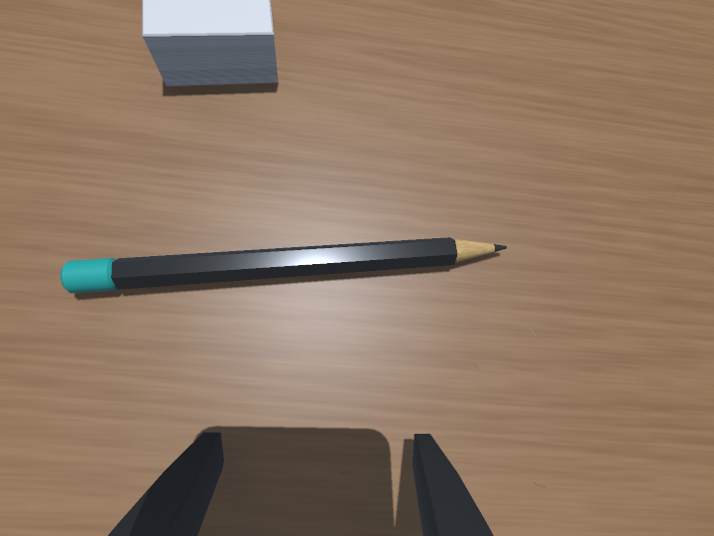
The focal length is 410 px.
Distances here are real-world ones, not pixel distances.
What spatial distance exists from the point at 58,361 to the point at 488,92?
173 mm

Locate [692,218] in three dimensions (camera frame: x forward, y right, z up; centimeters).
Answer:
(15.5, 12.8, 1.9)

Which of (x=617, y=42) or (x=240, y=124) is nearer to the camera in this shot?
(x=240, y=124)

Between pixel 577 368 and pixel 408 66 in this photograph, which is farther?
pixel 408 66

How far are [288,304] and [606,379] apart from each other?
10.7 cm

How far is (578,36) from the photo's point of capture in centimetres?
17.3

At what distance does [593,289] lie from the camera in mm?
142

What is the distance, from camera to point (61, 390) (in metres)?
0.12

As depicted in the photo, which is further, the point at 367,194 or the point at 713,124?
the point at 713,124

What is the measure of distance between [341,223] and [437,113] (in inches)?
2.32

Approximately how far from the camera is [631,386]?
134 millimetres

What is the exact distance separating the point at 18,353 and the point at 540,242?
16.8cm

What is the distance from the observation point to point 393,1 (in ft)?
0.55

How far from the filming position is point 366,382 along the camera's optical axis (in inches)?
4.91

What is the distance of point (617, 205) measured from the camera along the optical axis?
0.15 m

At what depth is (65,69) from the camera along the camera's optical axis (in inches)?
5.56

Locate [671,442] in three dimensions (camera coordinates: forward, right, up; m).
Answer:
(0.131, 0.102, -0.056)
